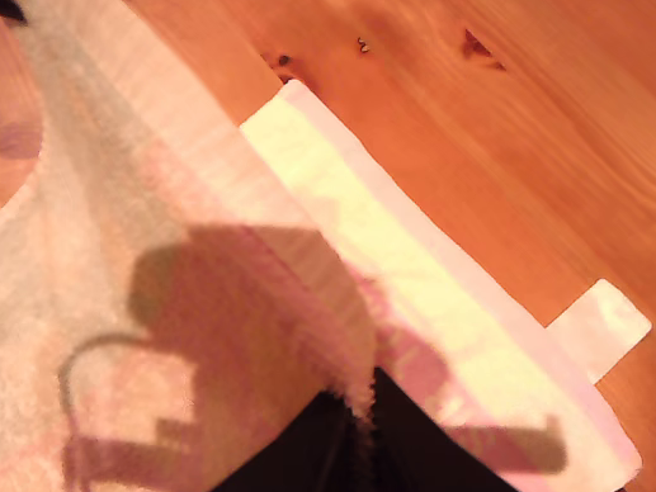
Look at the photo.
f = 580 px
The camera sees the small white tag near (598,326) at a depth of 238 millimeters.
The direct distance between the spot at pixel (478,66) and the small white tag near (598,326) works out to 136 millimeters.
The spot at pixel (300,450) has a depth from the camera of 92 millimeters.
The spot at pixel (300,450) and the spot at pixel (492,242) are 182 millimeters apart.
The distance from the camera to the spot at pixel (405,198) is 260 millimeters.
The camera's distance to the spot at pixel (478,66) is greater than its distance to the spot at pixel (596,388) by 52 millimeters.
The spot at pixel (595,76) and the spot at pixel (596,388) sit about 150 millimeters from each other.
